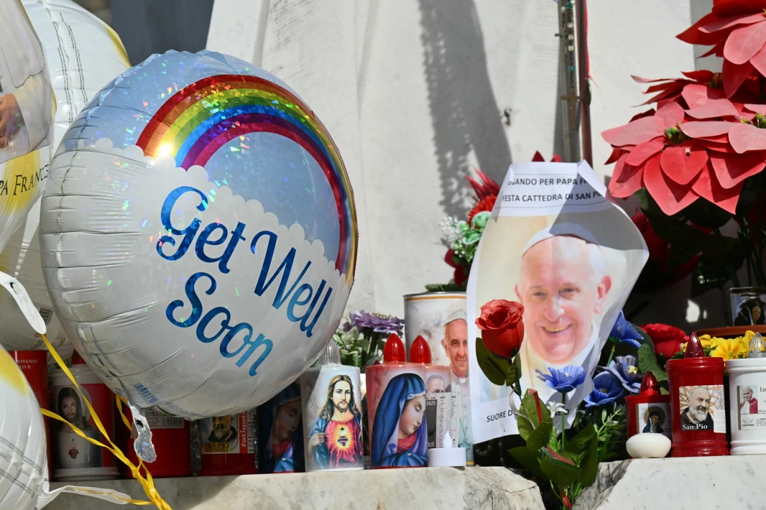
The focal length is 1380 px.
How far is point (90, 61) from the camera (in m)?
1.445
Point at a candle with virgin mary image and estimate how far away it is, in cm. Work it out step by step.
Pixel: (397, 410)
Edge pixels: (394, 334), (399, 466)
Apparent size = √((399 - 394)² + (466 - 334)²) = 132 px
Physical size ≈ 13.2 cm
Depth = focal length · physical size / apparent size = 1380 · 13.2 / 132 = 138.0 cm
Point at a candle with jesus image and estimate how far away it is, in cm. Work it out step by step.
Pixel: (332, 414)
Edge pixels: (329, 341), (336, 470)
Apparent size = √((336 - 329)² + (470 - 341)²) = 129 px
Physical size ≈ 12.8 cm
Depth = focal length · physical size / apparent size = 1380 · 12.8 / 129 = 136.9 cm
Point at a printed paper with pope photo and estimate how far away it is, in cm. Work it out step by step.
Pixel: (548, 281)
Edge pixels: (502, 435), (585, 164)
Apparent size = √((585 - 502)² + (435 - 164)²) = 283 px
Physical size ≈ 32.2 cm
Depth = focal length · physical size / apparent size = 1380 · 32.2 / 283 = 157.0 cm
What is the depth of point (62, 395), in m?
1.374
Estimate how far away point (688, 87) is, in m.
1.597
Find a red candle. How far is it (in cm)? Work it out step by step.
Pixel: (697, 403)
Edge pixels: (692, 333), (700, 456)
Apparent size = √((700 - 692)² + (456 - 333)²) = 123 px
Physical size ≈ 12.1 cm
Depth = focal length · physical size / apparent size = 1380 · 12.1 / 123 = 135.8 cm
